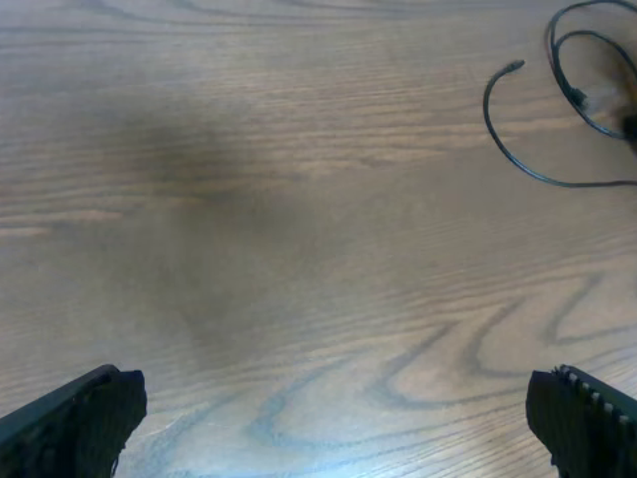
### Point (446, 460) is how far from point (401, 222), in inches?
9

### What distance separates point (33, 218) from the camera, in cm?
39

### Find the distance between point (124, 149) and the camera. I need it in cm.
43

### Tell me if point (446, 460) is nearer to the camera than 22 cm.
no

